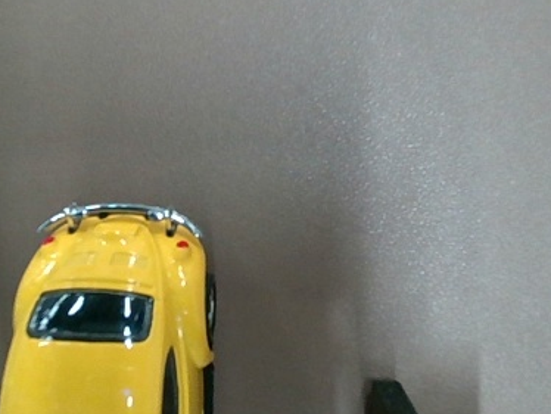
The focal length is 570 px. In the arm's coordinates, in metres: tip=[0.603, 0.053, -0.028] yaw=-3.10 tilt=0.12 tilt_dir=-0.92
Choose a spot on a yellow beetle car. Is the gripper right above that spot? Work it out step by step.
Yellow beetle car: at (112, 398)
Spot straight below the gripper: (204, 393)
Error right in the picture ≈ -0.009 m
Error up in the picture ≈ 0.021 m
Picture right, in the arm's axes = (cos(yaw), sin(yaw)) = (cos(-3.10), sin(-3.10)) = (-0.999, -0.042)
Picture up, in the arm's axes = (-sin(yaw), cos(yaw)) = (0.042, -0.999)
Move = error right × picture right + error up × picture up = -0.009 × (-0.999, -0.042) + 0.021 × (0.042, -0.999) = (0.010, -0.021) m
New position = tip + move = (0.603, 0.053) + (0.010, -0.021) = (0.613, 0.032) m
Distance to move = √(0.010² + (-0.021)²) = 0.023 m
Lined up (within 0.02 m)? 0.023 ≥ 0.02, so no
